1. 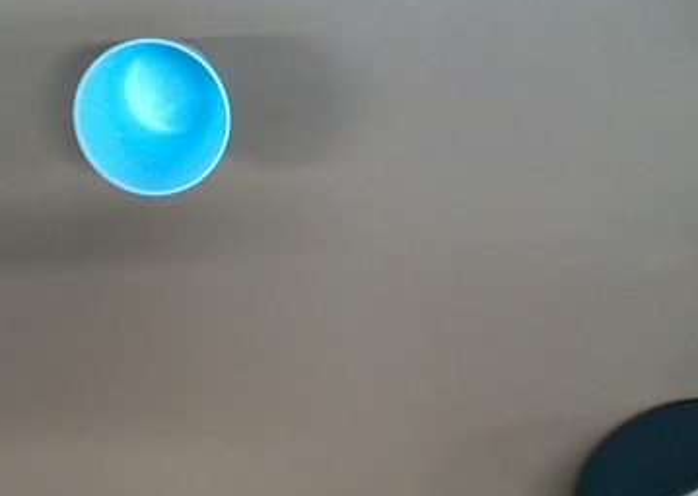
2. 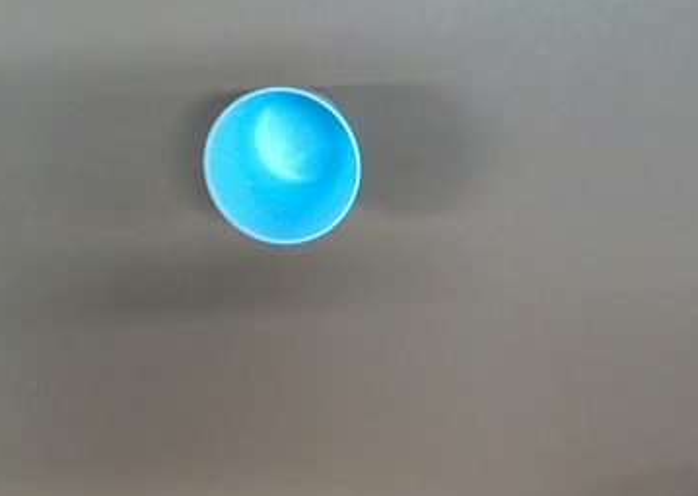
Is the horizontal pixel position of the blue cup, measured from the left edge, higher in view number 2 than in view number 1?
Yes.

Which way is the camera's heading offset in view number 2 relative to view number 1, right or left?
Left.

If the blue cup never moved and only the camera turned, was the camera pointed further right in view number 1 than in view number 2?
Yes.

